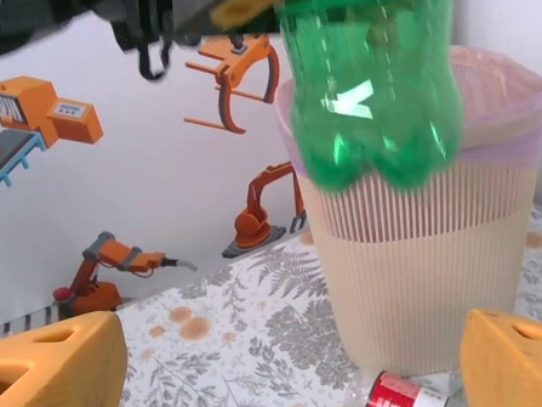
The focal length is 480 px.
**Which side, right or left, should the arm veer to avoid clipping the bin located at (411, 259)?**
left

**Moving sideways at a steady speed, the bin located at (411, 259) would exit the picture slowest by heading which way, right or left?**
left

